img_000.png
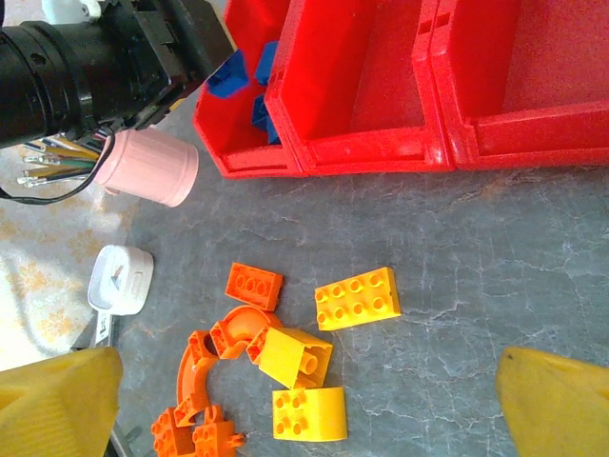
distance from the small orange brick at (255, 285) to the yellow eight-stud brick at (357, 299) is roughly 11.0 centimeters
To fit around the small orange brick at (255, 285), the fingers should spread 3.2 centimeters.
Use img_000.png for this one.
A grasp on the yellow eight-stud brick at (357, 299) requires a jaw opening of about 3.2 centimeters.
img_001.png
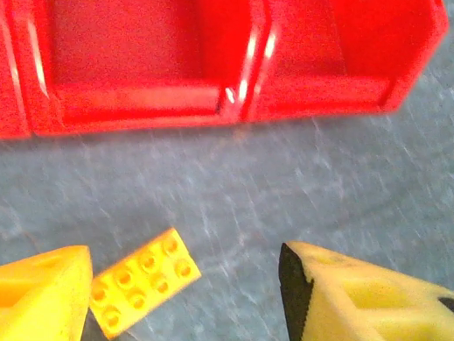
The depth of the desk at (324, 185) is 25.2 centimeters.
